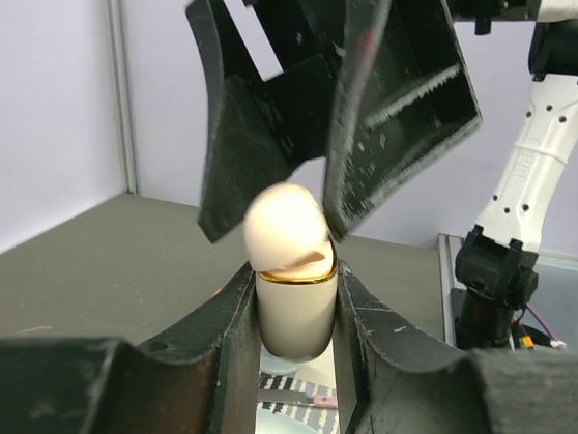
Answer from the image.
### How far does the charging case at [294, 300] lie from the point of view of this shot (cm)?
Approximately 11.0 cm.

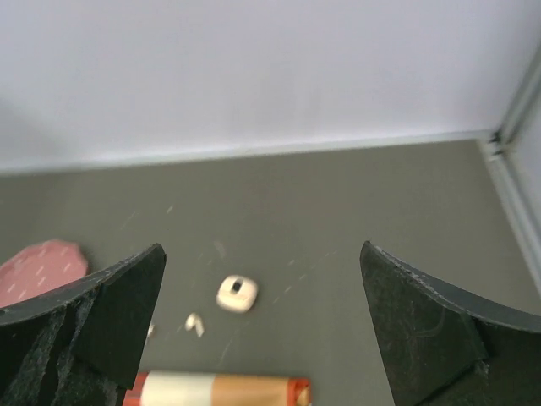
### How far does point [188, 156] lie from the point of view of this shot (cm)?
Approximately 67.9 cm.

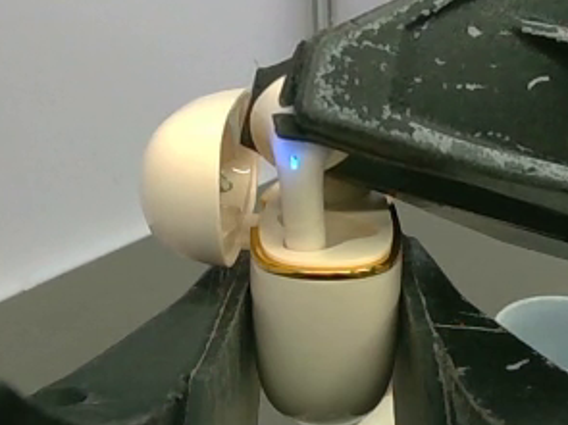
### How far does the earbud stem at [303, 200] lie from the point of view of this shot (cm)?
Approximately 11.0 cm.

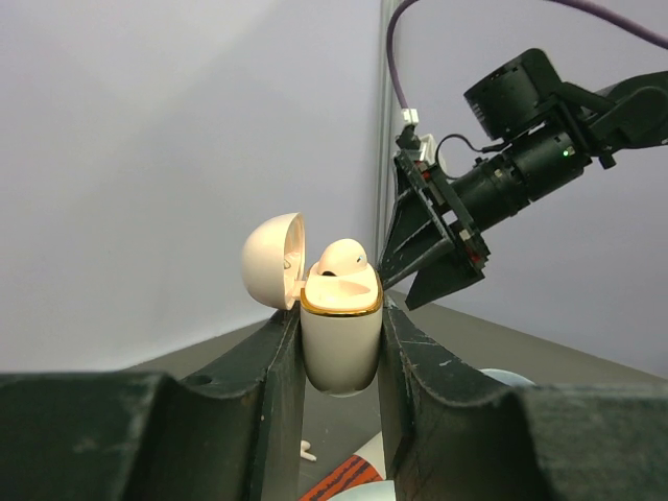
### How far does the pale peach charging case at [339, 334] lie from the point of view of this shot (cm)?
Approximately 11.3 cm.

